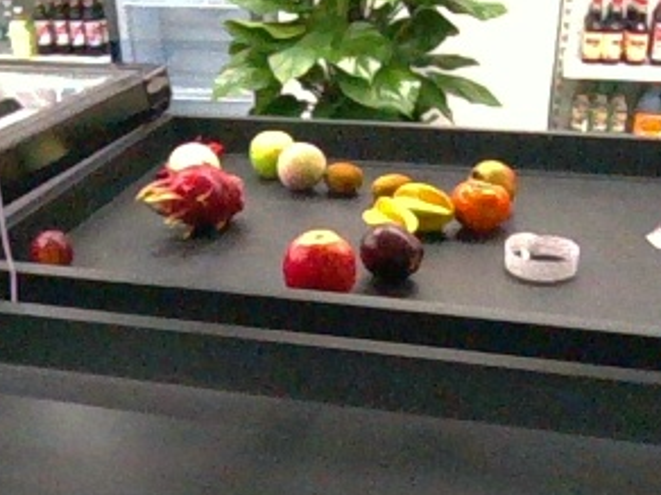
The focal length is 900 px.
### Estimate how far from the lens the spot at (659, 213) is. Reply in plain English.
Along the camera's viewing axis, the spot at (659, 213) is 138.3 centimetres out.

### If I'm looking through this camera, how far away is the spot at (648, 374)? Reply in plain English.
The camera sees the spot at (648, 374) at a depth of 85.3 centimetres.

### How far is the spot at (277, 459) from the spot at (218, 473)? Reply in plain English.
The distance separating the spot at (277, 459) and the spot at (218, 473) is roughly 5.7 centimetres.

